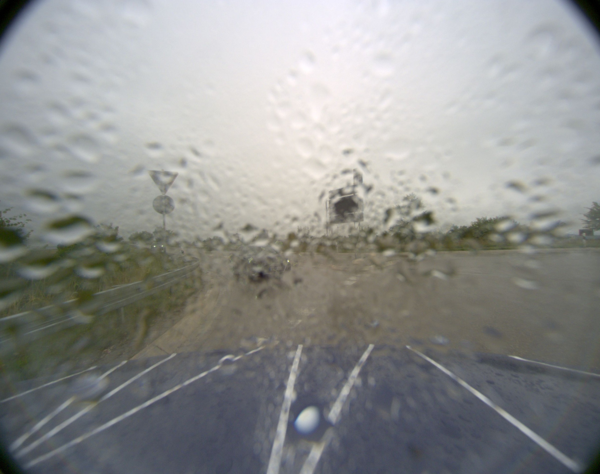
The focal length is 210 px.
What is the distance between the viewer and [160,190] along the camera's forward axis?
645 centimetres

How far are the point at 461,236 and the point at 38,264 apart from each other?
1257 inches

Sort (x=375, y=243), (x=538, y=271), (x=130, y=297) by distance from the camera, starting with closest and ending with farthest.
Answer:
(x=130, y=297) < (x=538, y=271) < (x=375, y=243)

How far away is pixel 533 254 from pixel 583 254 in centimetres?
386

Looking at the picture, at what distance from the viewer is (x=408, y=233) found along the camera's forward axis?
1128 inches

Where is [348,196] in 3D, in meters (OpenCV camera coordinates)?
(2.78, -2.50, 12.39)

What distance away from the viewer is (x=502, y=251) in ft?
52.0

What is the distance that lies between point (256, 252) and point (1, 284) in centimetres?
808

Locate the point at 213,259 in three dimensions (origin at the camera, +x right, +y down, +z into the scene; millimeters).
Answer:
(-8560, 1980, 20642)

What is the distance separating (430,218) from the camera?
2450 centimetres

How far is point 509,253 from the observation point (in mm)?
15551

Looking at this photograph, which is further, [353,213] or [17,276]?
[353,213]

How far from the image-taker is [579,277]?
6.58 meters

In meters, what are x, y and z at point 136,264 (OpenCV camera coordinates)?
(-12.13, 1.88, 15.56)

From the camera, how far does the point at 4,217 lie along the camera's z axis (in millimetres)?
5742

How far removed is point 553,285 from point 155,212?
38.2 ft

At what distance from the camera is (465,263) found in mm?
10628

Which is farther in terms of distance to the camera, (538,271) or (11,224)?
(538,271)

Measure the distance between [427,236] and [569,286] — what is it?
2314 centimetres

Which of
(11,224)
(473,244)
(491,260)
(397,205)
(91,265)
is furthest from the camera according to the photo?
(397,205)

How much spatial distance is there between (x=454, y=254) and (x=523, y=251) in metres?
4.69

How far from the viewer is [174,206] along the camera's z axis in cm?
715

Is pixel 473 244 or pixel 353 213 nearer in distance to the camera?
pixel 353 213
